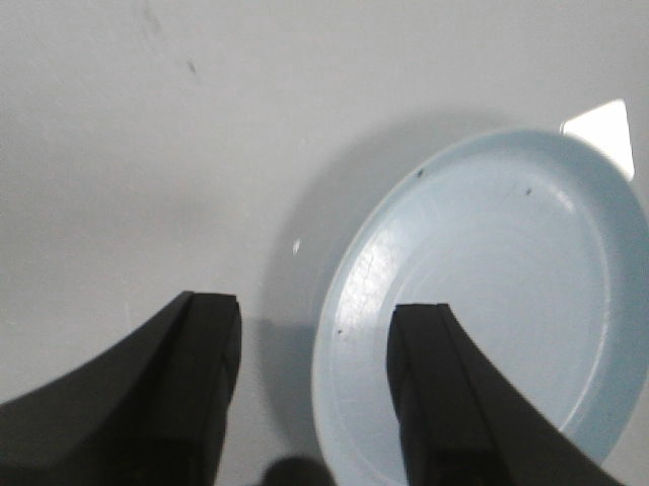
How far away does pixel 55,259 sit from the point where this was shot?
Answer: 172 mm.
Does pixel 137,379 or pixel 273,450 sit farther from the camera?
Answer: Pixel 273,450.
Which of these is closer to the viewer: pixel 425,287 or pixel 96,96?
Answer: Pixel 96,96.
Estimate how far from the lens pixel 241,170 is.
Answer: 190 mm.
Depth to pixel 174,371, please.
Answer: 88 mm.
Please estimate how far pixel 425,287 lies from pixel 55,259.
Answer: 147 mm.
